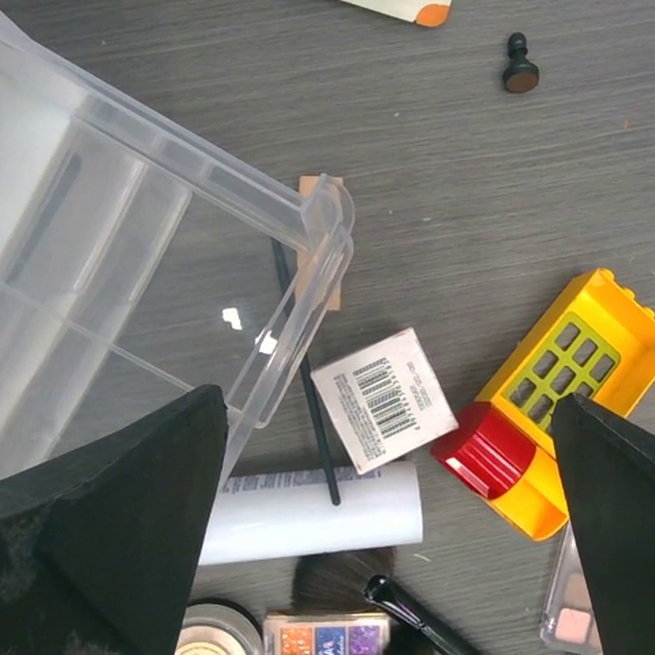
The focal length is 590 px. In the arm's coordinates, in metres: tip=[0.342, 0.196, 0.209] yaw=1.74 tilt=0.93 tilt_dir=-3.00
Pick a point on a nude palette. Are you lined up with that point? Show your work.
Nude palette: pixel (577, 627)
Spot straight below the gripper: (380, 387)
Offset right in the image ~ 0.117 m
Offset up in the image ~ -0.142 m
Image right, in the arm's axes = (cos(yaw), sin(yaw)) = (cos(1.74), sin(1.74)) = (-0.168, 0.986)
Image up, in the arm's axes = (-sin(yaw), cos(yaw)) = (-0.986, -0.168)
Move = offset right * image right + offset up * image up = 0.117 * (-0.168, 0.986) + (-0.142) * (-0.986, -0.168) = (0.120, 0.139) m
New position = tip + move = (0.342, 0.196) + (0.120, 0.139) = (0.462, 0.335) m
Length of the move = sqrt(0.120**2 + 0.139**2) = 0.184 m
Lined up (within 0.02 m)? 0.184 >= 0.02, so no
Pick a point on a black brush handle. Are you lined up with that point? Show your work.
Black brush handle: pixel (384, 594)
Spot straight below the gripper: (380, 387)
Offset right in the image ~ 0.003 m
Offset up in the image ~ -0.117 m
Image right, in the arm's axes = (cos(yaw), sin(yaw)) = (cos(1.74), sin(1.74)) = (-0.168, 0.986)
Image up, in the arm's axes = (-sin(yaw), cos(yaw)) = (-0.986, -0.168)
Move = offset right * image right + offset up * image up = 0.003 * (-0.168, 0.986) + (-0.117) * (-0.986, -0.168) = (0.115, 0.023) m
New position = tip + move = (0.342, 0.196) + (0.115, 0.023) = (0.457, 0.219) m
Length of the move = sqrt(0.115**2 + 0.023**2) = 0.117 m
Lined up (within 0.02 m)? 0.117 >= 0.02, so no
